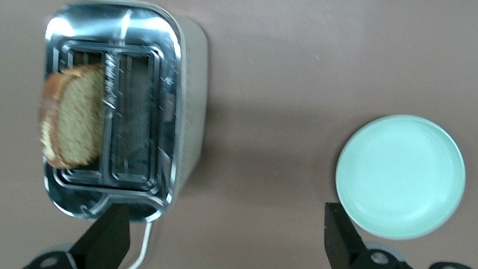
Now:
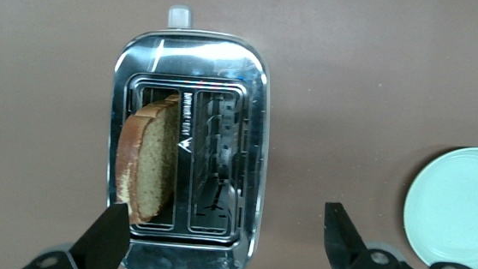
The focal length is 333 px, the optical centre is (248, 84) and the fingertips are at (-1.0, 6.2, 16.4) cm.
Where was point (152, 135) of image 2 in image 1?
[76, 90]
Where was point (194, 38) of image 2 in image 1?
[115, 7]
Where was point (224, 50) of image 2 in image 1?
[142, 17]
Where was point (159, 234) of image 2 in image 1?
[89, 180]
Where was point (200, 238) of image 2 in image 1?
[123, 184]
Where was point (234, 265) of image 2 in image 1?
[154, 207]
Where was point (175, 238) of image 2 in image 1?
[102, 184]
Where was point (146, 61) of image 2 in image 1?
[73, 26]
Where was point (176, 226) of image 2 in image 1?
[103, 173]
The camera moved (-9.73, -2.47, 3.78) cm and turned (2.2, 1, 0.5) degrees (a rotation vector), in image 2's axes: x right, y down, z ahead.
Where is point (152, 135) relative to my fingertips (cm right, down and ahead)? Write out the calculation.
Match in image 1: (76, 90)
Lens distortion: small
Corrected for the turn = (76, 90) rotated by (-2.2, -1, -0.5) degrees = (68, 104)
Parallax in x = 68 - 152 = -84 px
Pixels from centre = 68 - 248 = -180 px
Depth = (focal length × move right - pixels from centre × move ahead) / parallax = (333 × (-9.73) - (-180) × 3.78) / (-84) = (-3240.09 - (-680.4)) / (-84) = -2559.69 / (-84) = 30.5 cm
Right of the camera = (x - centre x) × depth / focal length = (152 - 248) × 30.5 / 333 = -8.8 cm
Down from the camera = (y - centre y) × depth / focal length = (135 - 84) × 30.5 / 333 = 4.7 cm
Offset = (right, down, depth) - fingertips = (-8.8, 4.7, 30.5) - (-1.0, 6.2, 16.4) = (-7.8, -1.5, 14.1) cm
If I closed now, would that point be between the fingertips? no
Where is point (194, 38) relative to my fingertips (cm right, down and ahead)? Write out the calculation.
Match in image 1: (115, 7)
Lens distortion: small
Corrected for the turn = (115, 7) rotated by (-2.2, -1, -0.5) degrees = (109, 21)
Parallax in x = 109 - 194 = -85 px
Pixels from centre = 109 - 248 = -139 px
Depth = (focal length × move right - pixels from centre × move ahead) / parallax = (333 × (-9.73) - (-139) × 3.78) / (-85) = (-3240.09 - (-525.42)) / (-85) = -2714.67 / (-85) = 31.9 cm
Right of the camera = (x - centre x) × depth / focal length = (194 - 248) × 31.9 / 333 = -5.2 cm
Down from the camera = (y - centre y) × depth / focal length = (38 - 84) × 31.9 / 333 = -4.4 cm
Offset = (right, down, depth) - fingertips = (-5.2, -4.4, 31.9) - (-1.0, 6.2, 16.4) = (-4.2, -10.6, 15.5) cm
If I closed now, would that point be between the fingertips? no
